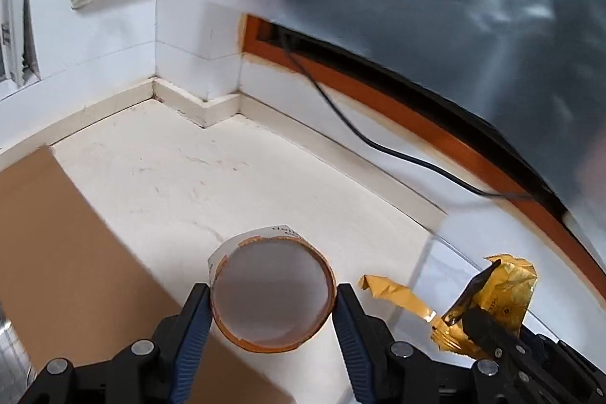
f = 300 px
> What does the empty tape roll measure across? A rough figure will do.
5 centimetres
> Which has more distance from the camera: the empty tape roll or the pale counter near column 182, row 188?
the pale counter
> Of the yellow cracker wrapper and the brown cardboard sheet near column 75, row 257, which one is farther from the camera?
the brown cardboard sheet
